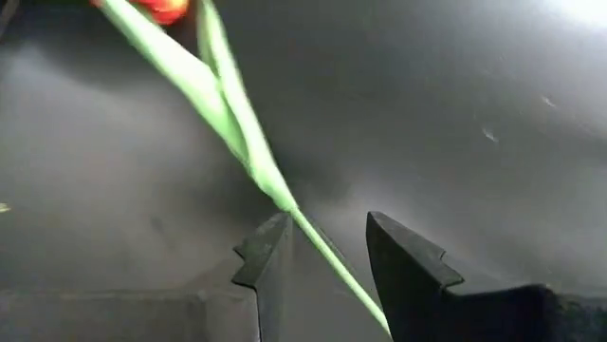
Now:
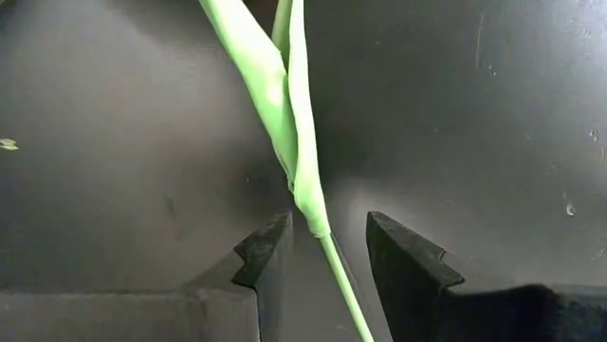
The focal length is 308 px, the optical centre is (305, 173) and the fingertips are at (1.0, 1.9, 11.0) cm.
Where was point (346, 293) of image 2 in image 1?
[347, 280]
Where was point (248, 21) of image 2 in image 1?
[176, 49]
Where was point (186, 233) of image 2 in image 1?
[177, 247]
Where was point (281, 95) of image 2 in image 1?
[220, 102]
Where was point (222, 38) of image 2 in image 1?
[160, 68]
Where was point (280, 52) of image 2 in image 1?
[210, 68]
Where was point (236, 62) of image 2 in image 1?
[177, 85]
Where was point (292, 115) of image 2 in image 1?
[232, 112]
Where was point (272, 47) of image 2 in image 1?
[203, 65]
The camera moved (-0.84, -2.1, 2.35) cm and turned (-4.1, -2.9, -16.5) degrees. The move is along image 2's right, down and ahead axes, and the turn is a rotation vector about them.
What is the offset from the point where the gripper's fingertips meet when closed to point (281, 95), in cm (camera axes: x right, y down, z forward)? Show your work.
Match in image 1: (220, 102)
Lens distortion: small
With the camera's turn undone = (220, 102) rotated by (4.1, 2.9, 16.5) degrees = (262, 60)
Disparity in y = 60 - 95 = -35 px
Pixels from centre = 60 - 173 = -113 px
Depth = (focal length * move down - pixels from centre * move ahead) / disparity = (308 * (-2.1) - (-113) * 2.35) / (-35) = (-646.8 - (-265.55)) / (-35) = -381.25 / (-35) = 10.9 cm
Right of the camera = (x - centre x) * depth / focal length = (281 - 305) * 10.9 / 308 = -0.8 cm
Down from the camera = (y - centre y) * depth / focal length = (95 - 173) * 10.9 / 308 = -2.8 cm
From the fingertips = (right, down, depth) - fingertips = (-0.8, -2.8, 10.9) - (1.0, 1.9, 11.0) = (-1.8, -4.7, -0.1) cm
If I closed now, would that point be between the fingertips? no
